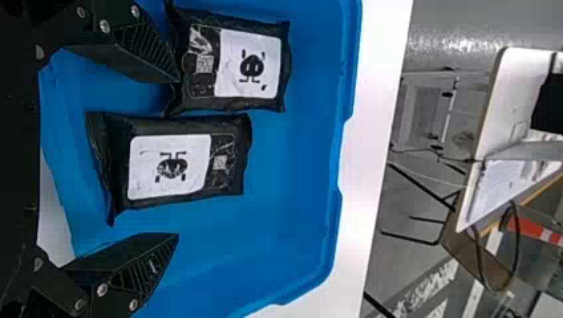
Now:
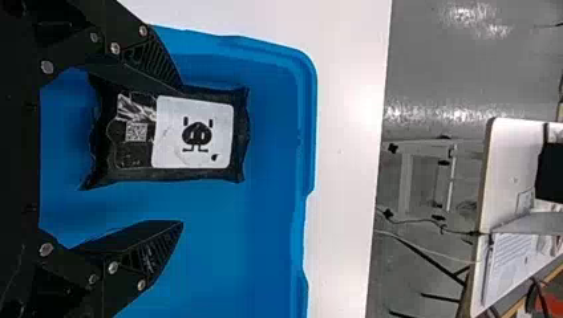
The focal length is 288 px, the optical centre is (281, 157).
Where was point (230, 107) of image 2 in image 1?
[278, 41]
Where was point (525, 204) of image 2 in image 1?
[519, 134]
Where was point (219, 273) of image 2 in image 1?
[263, 190]
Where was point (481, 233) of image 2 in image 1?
[475, 161]
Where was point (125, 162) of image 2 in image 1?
[195, 91]
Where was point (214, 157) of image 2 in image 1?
[263, 87]
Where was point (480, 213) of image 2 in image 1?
[477, 142]
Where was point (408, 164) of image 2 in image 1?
[412, 96]
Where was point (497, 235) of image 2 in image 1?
[490, 162]
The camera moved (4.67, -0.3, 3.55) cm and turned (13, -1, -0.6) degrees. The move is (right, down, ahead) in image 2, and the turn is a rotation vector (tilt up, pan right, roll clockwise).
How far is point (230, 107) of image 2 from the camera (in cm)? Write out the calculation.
Same point in image 1: (278, 41)
Lens distortion: small
Without the rotation = (278, 41) rotated by (-13, 1, 0.6) degrees = (284, 112)
Shift in x = 284 − 230 = 54 px
Pixels from centre = 284 − 281 = 3 px
Depth = (focal length × move right − pixels from centre × move ahead) / shift = (288 × 4.67 − 3 × 3.55) / 54 = (1344.96 − 10.65) / 54 = 1334.31 / 54 = 24.7 cm
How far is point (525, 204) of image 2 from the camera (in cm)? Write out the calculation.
Same point in image 1: (519, 134)
Lens distortion: small
Without the rotation = (519, 134) rotated by (-13, 1, 0.6) degrees = (530, 202)
Shift in x = 530 − 525 = 5 px, too small to triangulate
Depth by eye ≈ 95.8 cm
